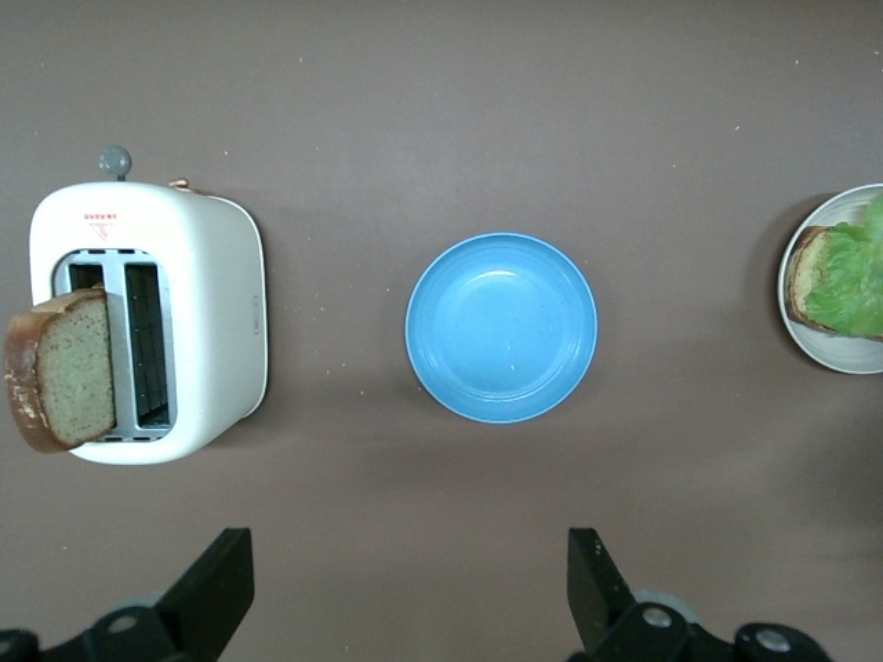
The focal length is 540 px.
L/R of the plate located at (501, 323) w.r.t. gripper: right
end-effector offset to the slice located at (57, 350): 250 millimetres left, 36 millimetres up, 193 millimetres forward
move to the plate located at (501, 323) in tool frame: 68 millimetres right, 41 millimetres up, 407 millimetres forward
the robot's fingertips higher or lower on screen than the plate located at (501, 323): lower
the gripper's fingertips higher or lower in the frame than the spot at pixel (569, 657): higher
